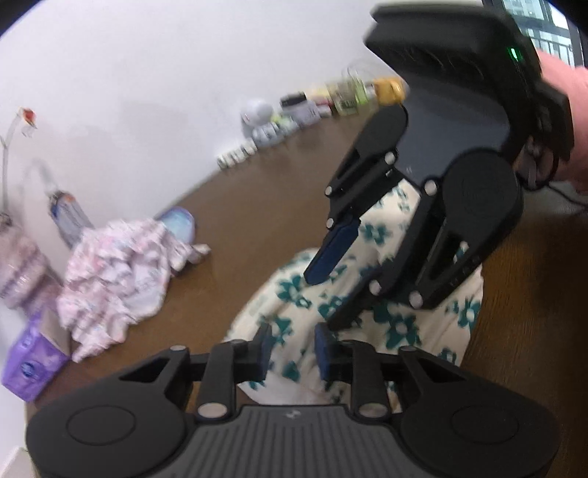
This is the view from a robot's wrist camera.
Checking: how far is point (x=229, y=223) from my camera right now? Tell me briefly. The depth of point (x=229, y=223) is 40.8cm.
Where along the depth axis is point (x=194, y=284), counting from the camera? Tell me briefly. Point (x=194, y=284) sits 31.8cm from the camera.
How far away does point (x=493, y=111) sit from the point where this was shot? Tell me briefly. The estimated depth of point (x=493, y=111) from the camera is 9.1cm.
